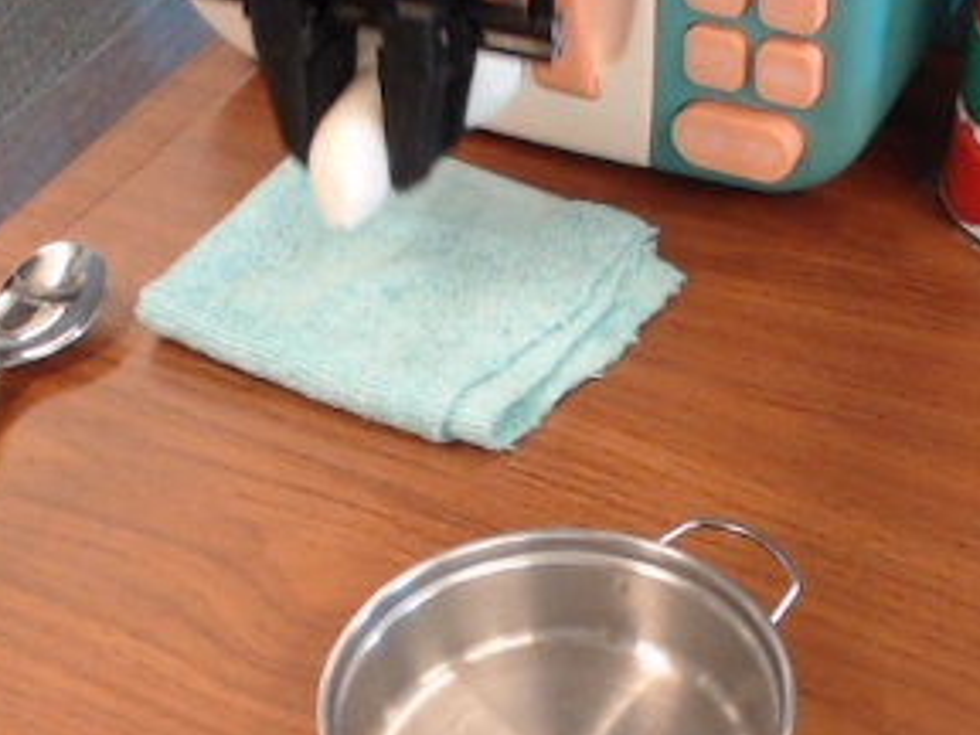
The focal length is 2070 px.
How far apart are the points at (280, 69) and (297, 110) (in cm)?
1.2
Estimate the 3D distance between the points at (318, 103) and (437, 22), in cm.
5.3
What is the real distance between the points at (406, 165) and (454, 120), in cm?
2.2
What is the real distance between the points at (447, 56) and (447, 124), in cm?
3.7
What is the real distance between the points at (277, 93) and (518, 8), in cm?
6.7
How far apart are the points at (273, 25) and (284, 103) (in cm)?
2.2
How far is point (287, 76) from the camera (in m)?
0.520
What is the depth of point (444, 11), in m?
0.495
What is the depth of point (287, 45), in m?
0.514
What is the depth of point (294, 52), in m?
0.515
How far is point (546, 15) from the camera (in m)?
0.499
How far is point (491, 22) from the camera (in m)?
0.500
